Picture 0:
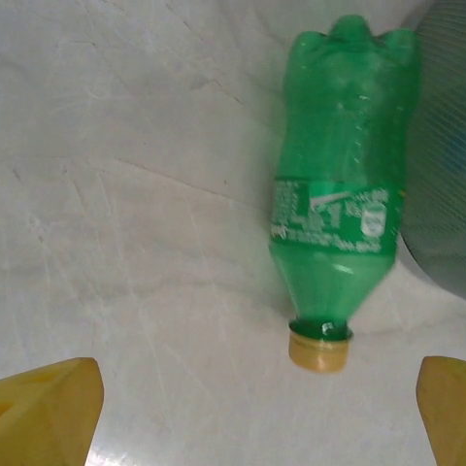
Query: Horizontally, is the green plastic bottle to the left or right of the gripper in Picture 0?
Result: right
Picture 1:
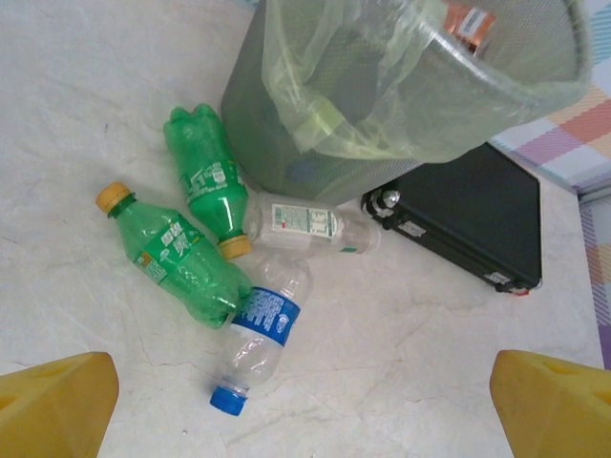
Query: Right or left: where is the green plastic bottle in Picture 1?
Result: left
